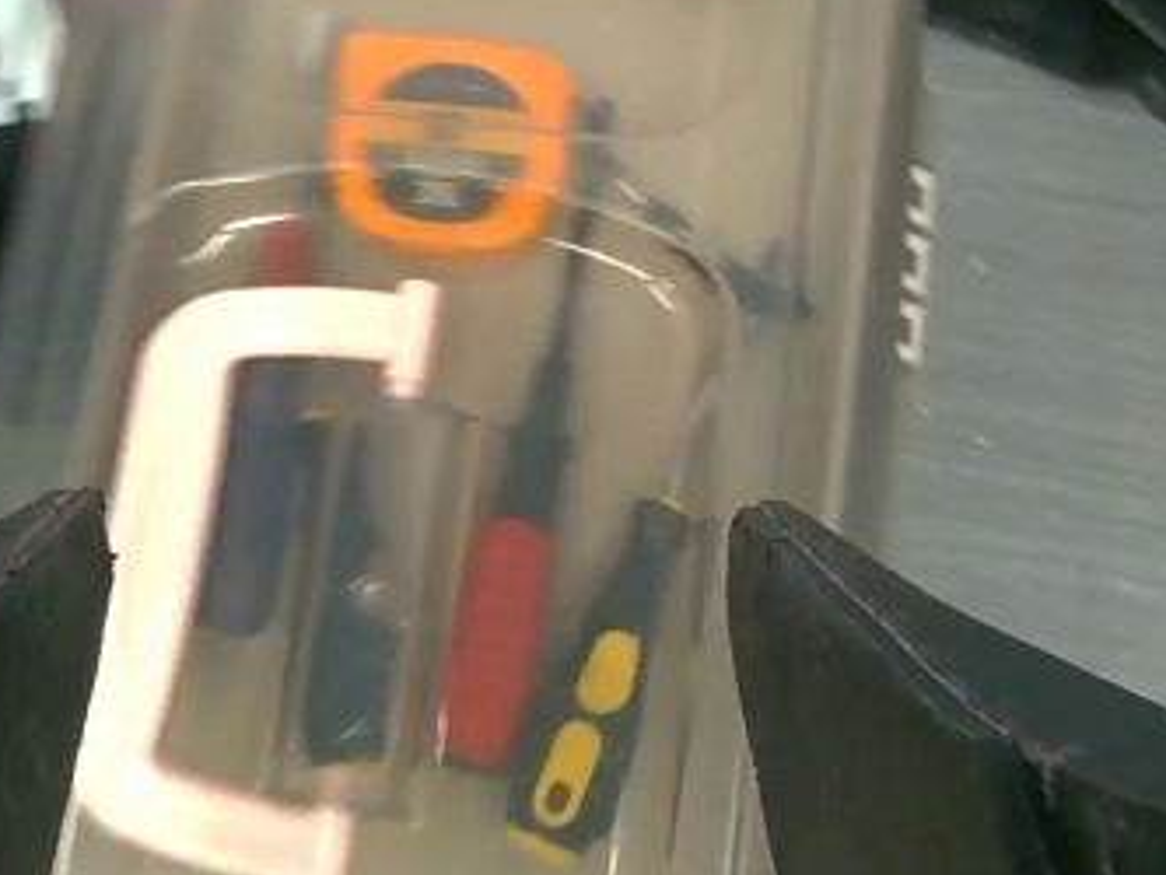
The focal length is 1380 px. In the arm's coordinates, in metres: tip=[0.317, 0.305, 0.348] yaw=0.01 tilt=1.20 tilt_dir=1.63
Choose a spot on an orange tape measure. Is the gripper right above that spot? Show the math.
Orange tape measure: pixel (446, 145)
Spot straight below the gripper: (503, 659)
Gap right in the picture ≈ -0.011 m
Gap up in the picture ≈ 0.113 m
Picture right, in the arm's axes = (cos(yaw), sin(yaw)) = (cos(0.01), sin(0.01)) = (1.000, 0.010)
Picture up, in the arm's axes = (-sin(yaw), cos(yaw)) = (-0.010, 1.000)
Move = gap right × picture right + gap up × picture up = -0.011 × (1.000, 0.010) + 0.113 × (-0.010, 1.000) = (-0.012, 0.113) m
Target = tip + move = (0.317, 0.305) + (-0.012, 0.113) = (0.305, 0.418) m
Distance to move = √((-0.012)² + 0.113²) = 0.114 m
Lined up (within 0.02 m)? 0.114 ≥ 0.02, so no
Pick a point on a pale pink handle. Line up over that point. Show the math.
Pale pink handle: pixel (215, 827)
Spot straight below the gripper: (503, 659)
Gap right in the picture ≈ -0.053 m
Gap up in the picture ≈ -0.031 m
Picture right, in the arm's axes = (cos(yaw), sin(yaw)) = (cos(0.01), sin(0.01)) = (1.000, 0.010)
Picture up, in the arm's axes = (-sin(yaw), cos(yaw)) = (-0.010, 1.000)
Move = gap right × picture right + gap up × picture up = -0.053 × (1.000, 0.010) + (-0.031) × (-0.010, 1.000) = (-0.053, -0.032) m
Target = tip + move = (0.317, 0.305) + (-0.053, -0.032) = (0.264, 0.273) m
Distance to move = √((-0.053)² + (-0.032)²) = 0.062 m
Lined up to begin with (within 0.02 m)? 0.062 ≥ 0.02, so no
